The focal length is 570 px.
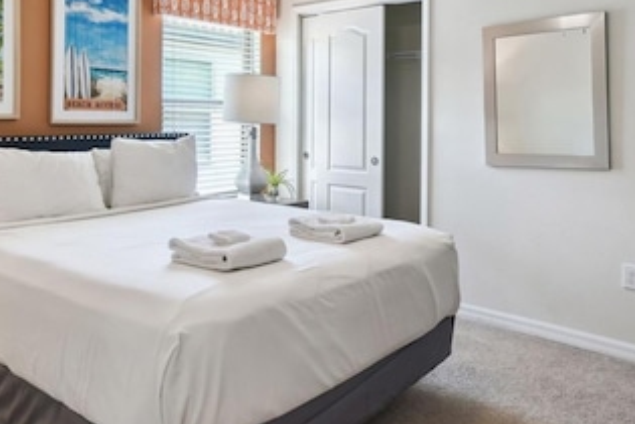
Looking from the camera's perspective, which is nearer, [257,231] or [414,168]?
[257,231]

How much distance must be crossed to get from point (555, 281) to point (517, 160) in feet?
2.48

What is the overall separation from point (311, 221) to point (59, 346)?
112 centimetres

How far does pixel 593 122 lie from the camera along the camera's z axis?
3.12 meters

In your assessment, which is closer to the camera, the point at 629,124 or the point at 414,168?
the point at 629,124

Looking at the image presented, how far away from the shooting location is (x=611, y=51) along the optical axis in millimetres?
3014

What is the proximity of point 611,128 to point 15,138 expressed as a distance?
3383mm

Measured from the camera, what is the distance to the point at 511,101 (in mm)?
3443

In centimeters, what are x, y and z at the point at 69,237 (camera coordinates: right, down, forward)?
(-106, 9, 253)

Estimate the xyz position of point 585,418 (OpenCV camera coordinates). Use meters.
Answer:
(1.19, 0.89, 2.58)

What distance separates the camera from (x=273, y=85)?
401 cm

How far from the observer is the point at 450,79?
147 inches

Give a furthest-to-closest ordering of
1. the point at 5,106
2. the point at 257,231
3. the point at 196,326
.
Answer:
the point at 5,106
the point at 257,231
the point at 196,326

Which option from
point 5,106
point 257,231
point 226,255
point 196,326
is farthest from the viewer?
point 5,106

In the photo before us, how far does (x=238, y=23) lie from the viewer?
4368 mm

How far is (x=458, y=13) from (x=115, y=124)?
2.41 metres

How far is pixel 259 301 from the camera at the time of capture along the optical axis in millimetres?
1751

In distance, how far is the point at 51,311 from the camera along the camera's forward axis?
6.33 ft

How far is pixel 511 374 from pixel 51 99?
3.04 meters

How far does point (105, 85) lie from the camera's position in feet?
12.1

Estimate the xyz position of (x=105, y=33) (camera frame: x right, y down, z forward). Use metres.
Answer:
(-1.37, -1.17, 3.63)

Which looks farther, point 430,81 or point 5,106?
point 430,81

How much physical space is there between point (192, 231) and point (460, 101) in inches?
79.5
